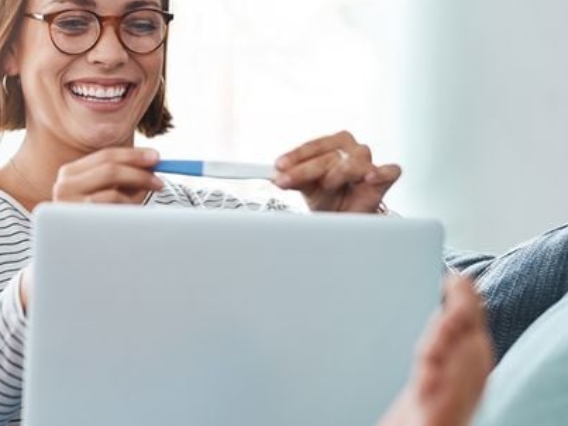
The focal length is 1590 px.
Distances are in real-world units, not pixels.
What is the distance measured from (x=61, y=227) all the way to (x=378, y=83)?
2112 millimetres

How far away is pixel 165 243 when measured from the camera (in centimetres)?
121

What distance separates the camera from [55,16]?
1.79m

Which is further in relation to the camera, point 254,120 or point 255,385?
point 254,120

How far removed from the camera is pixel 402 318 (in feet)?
4.17

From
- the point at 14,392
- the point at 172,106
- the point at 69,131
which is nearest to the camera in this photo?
the point at 14,392

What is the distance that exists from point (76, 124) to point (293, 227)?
625mm

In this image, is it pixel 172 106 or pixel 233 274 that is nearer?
pixel 233 274

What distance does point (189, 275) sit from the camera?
121cm

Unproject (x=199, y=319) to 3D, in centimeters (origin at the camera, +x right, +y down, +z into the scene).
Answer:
(-6, 8, 122)

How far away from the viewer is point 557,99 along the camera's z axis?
3202 millimetres

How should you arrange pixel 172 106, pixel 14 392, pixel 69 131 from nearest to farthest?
pixel 14 392 → pixel 69 131 → pixel 172 106

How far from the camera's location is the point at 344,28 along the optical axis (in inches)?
128

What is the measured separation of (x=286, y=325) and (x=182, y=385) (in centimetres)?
9

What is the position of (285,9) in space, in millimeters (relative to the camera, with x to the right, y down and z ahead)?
(2, -410, 3224)

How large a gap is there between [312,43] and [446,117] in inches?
12.1

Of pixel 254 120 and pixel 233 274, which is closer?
pixel 233 274

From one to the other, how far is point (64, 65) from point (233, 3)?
1.46 m

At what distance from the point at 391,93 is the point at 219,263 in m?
2.06

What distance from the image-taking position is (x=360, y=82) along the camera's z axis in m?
3.25

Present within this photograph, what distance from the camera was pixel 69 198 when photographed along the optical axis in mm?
1458

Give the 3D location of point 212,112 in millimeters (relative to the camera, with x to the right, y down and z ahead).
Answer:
(-146, -204, 3225)

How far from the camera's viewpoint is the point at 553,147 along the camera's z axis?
3198mm
